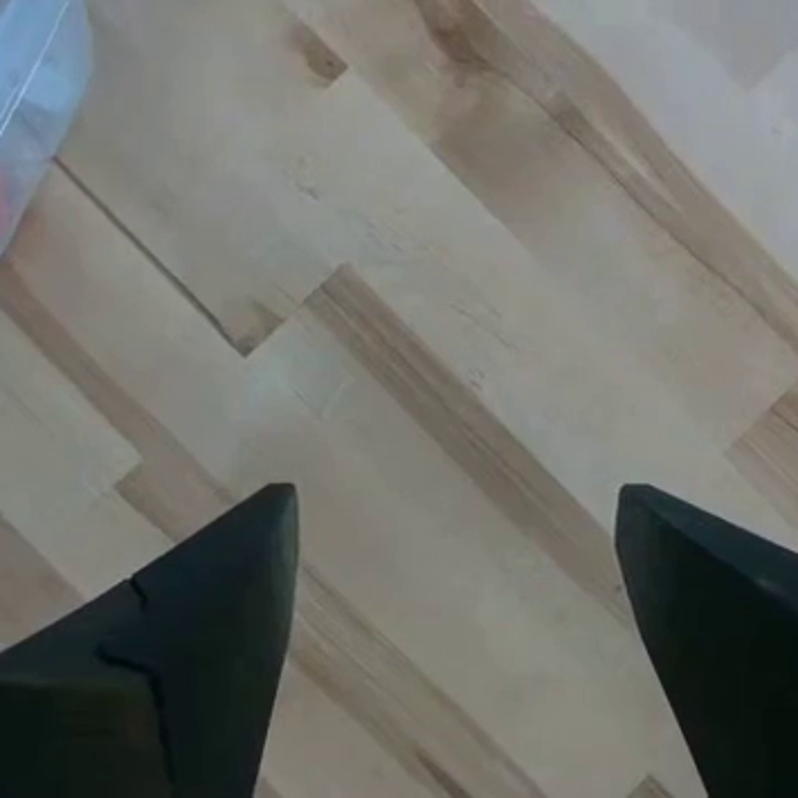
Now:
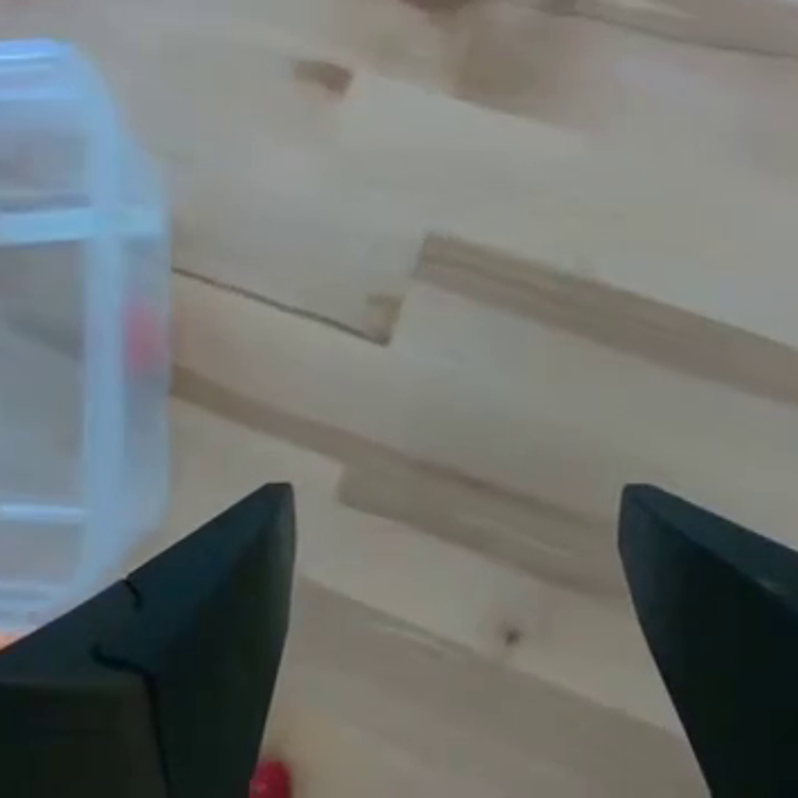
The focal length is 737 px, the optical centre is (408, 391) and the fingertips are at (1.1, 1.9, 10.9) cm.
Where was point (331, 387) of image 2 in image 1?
[168, 372]
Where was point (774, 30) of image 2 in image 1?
[732, 256]
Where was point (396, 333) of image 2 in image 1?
[260, 351]
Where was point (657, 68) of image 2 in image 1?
[624, 232]
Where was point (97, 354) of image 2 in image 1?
out of view
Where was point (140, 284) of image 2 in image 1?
[9, 154]
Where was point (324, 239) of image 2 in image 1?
[235, 217]
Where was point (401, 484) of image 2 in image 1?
[194, 503]
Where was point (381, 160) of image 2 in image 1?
[330, 170]
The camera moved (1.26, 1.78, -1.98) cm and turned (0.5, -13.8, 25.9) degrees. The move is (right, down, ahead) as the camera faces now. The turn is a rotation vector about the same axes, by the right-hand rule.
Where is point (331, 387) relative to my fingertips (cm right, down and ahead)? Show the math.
In image 1: (168, 372)
Lens distortion: small
Corrected for the turn = (168, 372) rotated by (-0.5, 13.8, -25.9) degrees = (364, 442)
Shift in y = 442 - 387 = 55 px
Pixels from centre = 442 - 391 = 51 px
Depth = (focal length * move down - pixels from centre * move ahead) / shift = (737 * 1.78 - 51 * (-1.98)) / 55 = (1311.86 - (-100.98)) / 55 = 1412.84 / 55 = 25.7 cm
Right of the camera = (x - centre x) * depth / focal length = (331 - 408) * 25.7 / 737 = -2.7 cm
Down from the camera = (y - centre y) * depth / focal length = (387 - 391) * 25.7 / 737 = -0.1 cm
Offset = (right, down, depth) - fingertips = (-2.7, -0.1, 25.7) - (1.1, 1.9, 10.9) = (-3.8, -2.0, 14.8) cm
Between the fingers? no
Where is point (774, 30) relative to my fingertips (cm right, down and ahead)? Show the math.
In image 1: (732, 256)
Lens distortion: small
Corrected for the turn = (732, 256) rotated by (-0.5, 13.8, -25.9) degrees = (856, 57)
Shift in x = 856 - 774 = 82 px
Pixels from centre = 856 - 408 = 448 px
Depth = (focal length * move right - pixels from centre * move ahead) / shift = (737 * 1.26 - 448 * (-1.98)) / 82 = (928.62 - (-887.04)) / 82 = 1815.66 / 82 = 22.1 cm
Right of the camera ≈ 11.1 cm
Down from the camera ≈ -11.0 cm
Offset = (right, down, depth) - fingertips = (11.1, -11.0, 22.1) - (1.1, 1.9, 10.9) = (10.0, -12.9, 11.2) cm
Between the fingers? no
